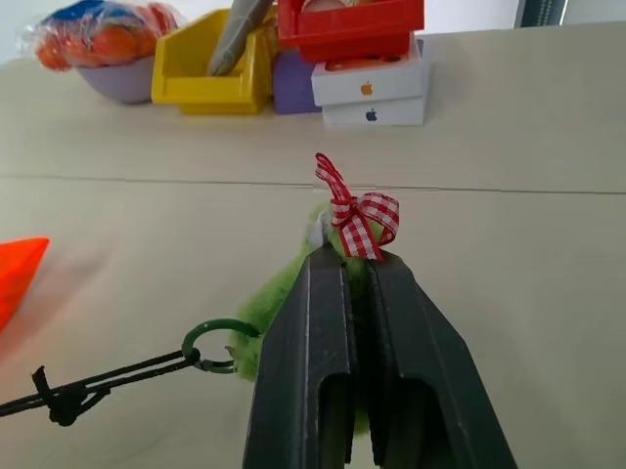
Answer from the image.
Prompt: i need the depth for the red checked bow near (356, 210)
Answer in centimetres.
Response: about 8.4 cm

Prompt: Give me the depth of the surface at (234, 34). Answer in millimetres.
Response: about 403 mm

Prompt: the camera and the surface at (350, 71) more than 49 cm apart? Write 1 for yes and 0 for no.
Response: 0

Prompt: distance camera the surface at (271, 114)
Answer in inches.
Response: about 16.8 in

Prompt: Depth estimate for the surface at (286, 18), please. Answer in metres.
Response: about 0.361 m

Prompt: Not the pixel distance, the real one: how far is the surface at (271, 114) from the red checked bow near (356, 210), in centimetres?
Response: about 36.9 cm

